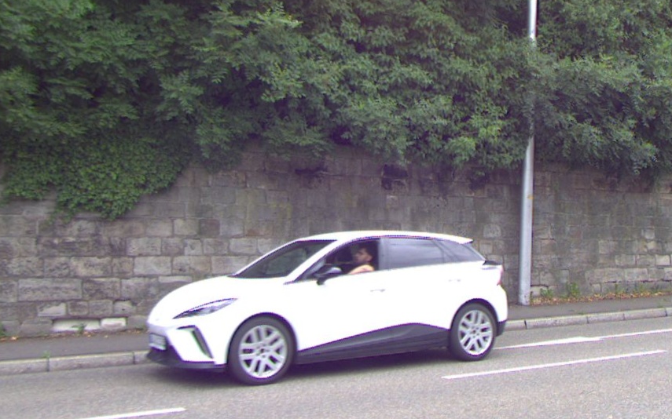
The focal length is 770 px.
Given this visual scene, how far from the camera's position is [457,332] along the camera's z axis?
30.0 ft

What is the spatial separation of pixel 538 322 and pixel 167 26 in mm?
6709

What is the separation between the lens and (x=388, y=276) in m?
8.50

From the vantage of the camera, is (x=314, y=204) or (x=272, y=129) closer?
(x=272, y=129)

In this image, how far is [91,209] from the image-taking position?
10.7 m

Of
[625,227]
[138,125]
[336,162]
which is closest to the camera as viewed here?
[138,125]

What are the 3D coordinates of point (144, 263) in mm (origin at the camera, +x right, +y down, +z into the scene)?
(-2684, 727, 11015)

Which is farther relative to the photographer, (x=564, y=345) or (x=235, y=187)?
(x=235, y=187)

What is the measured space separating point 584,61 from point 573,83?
96 centimetres

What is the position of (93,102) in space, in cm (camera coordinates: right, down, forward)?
(-316, -135, 1028)

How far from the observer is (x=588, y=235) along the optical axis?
15.3 meters

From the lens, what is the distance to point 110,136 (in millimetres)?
10759

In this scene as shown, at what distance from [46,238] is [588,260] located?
33.1 ft

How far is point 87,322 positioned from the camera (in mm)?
10292

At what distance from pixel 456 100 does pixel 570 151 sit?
296 cm

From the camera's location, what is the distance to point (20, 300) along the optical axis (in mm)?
10209

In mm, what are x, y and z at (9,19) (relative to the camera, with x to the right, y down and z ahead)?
(-3861, -2172, 9338)

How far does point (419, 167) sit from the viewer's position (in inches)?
528

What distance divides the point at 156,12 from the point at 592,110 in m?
8.22

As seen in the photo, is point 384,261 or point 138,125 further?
point 138,125

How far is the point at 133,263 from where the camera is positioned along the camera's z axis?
10974 millimetres

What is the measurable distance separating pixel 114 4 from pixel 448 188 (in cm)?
635

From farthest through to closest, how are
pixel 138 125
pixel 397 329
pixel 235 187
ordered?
pixel 235 187 → pixel 138 125 → pixel 397 329
